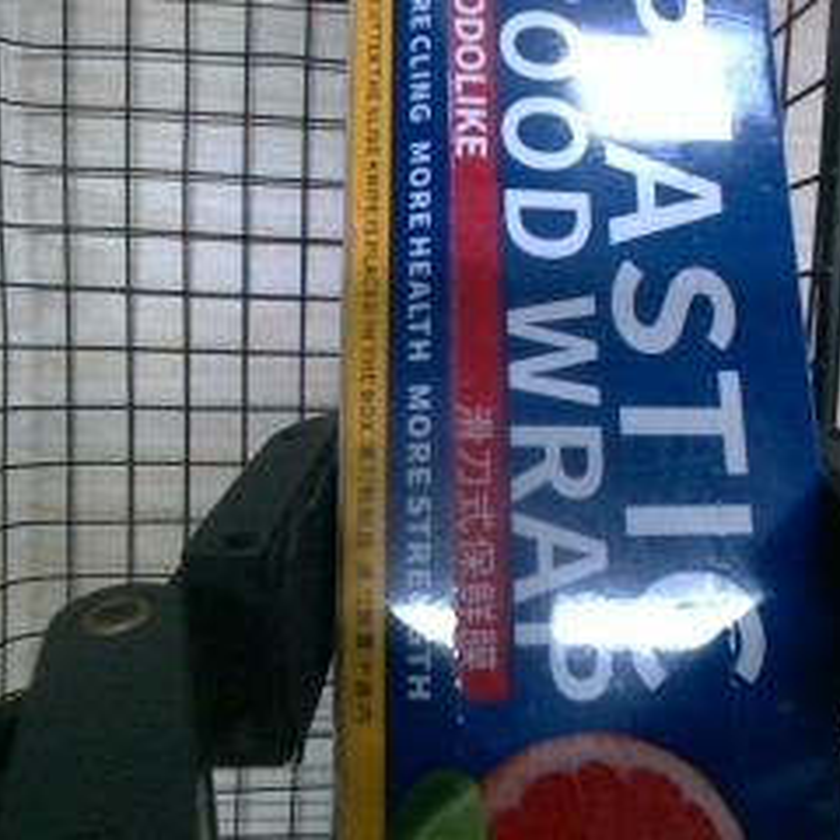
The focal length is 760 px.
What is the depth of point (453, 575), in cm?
6.5
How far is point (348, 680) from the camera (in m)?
0.07
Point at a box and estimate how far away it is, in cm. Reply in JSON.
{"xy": [589, 670], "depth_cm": 6.4}
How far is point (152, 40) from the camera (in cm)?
16.4
